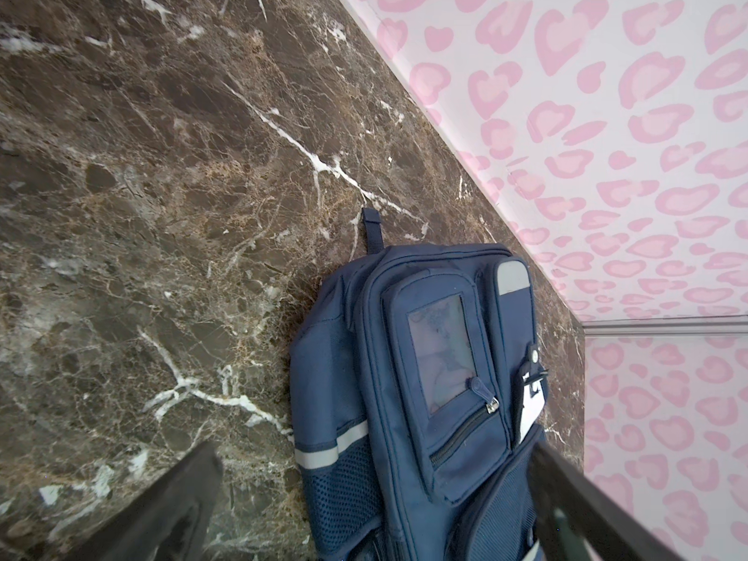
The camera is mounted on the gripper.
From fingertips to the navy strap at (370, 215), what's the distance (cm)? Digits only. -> 29.0
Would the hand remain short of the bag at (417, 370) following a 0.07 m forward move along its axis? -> yep
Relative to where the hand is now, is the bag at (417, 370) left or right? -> right
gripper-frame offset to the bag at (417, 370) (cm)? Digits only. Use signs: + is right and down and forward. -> 4.0, 8.6, 13.3
